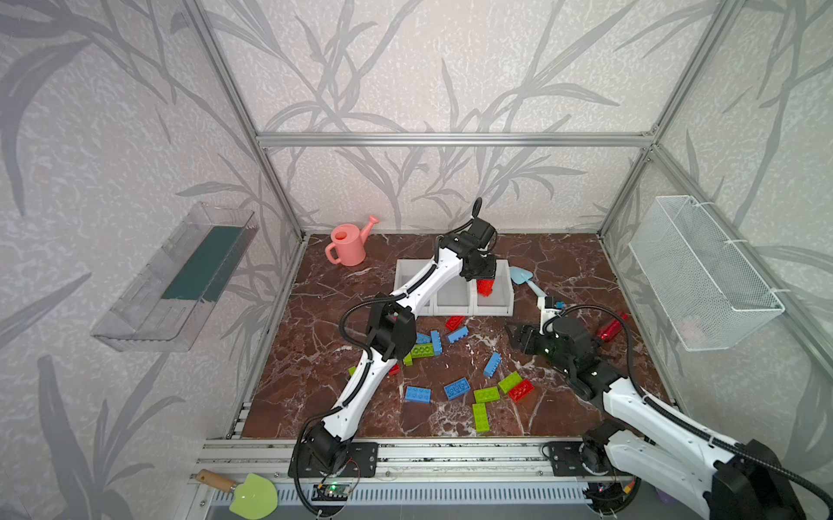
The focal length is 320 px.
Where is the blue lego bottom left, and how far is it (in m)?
(413, 394), 0.835 m
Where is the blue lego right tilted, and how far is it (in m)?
(495, 359), 0.881 m
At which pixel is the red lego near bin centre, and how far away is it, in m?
(454, 323), 0.960 m
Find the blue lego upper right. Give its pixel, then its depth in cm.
(464, 332), 93.6 cm
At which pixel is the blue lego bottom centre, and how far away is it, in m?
(454, 390), 0.837 m
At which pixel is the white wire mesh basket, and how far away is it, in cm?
(706, 303), 78.1 cm
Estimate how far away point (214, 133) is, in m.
0.81
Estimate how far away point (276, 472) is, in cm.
73.3
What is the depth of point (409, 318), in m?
0.60
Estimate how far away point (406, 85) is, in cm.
86.5
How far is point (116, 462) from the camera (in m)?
0.57
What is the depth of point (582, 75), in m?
0.85
